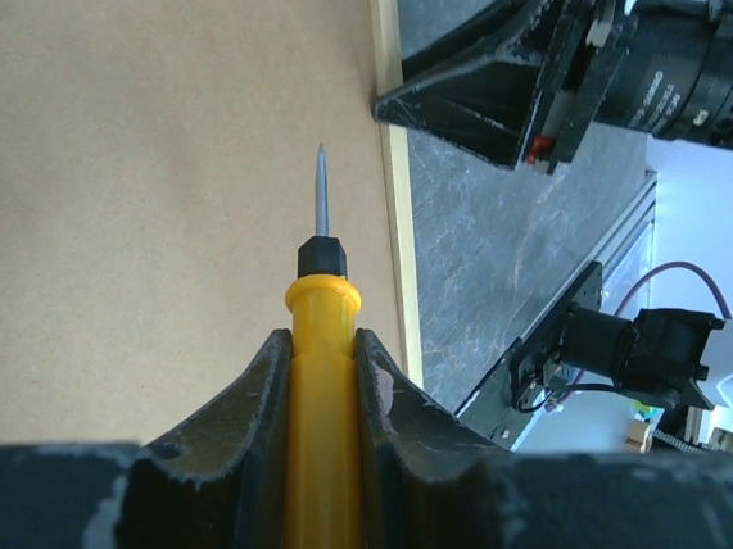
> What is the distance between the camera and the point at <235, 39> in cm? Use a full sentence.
Measured from the camera, the point at <235, 39> is 23.1 centimetres away.
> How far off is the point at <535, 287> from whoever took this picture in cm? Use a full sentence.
The z-distance from the camera to the point at <535, 287> is 54.8 centimetres.
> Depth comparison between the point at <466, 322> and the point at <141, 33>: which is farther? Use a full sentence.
Of the point at <466, 322> and the point at <141, 33>, the more remote from the camera is the point at <466, 322>.
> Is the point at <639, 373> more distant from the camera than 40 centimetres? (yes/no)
Yes
